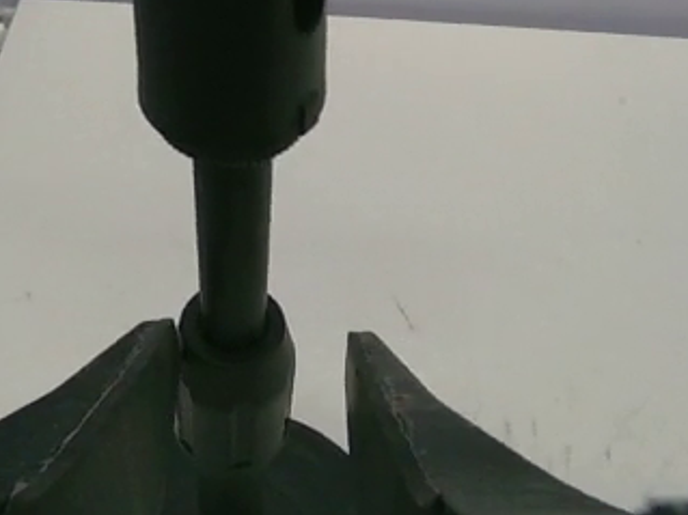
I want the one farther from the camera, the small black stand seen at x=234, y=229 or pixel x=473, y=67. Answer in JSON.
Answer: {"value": "pixel x=473, y=67"}
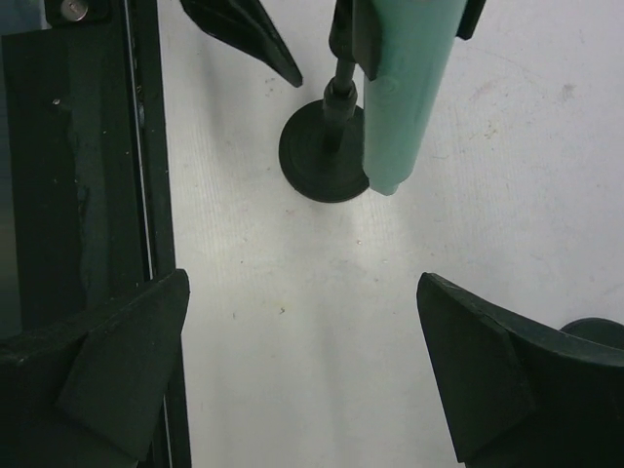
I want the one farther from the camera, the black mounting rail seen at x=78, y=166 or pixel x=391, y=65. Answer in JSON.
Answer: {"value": "black mounting rail seen at x=78, y=166"}
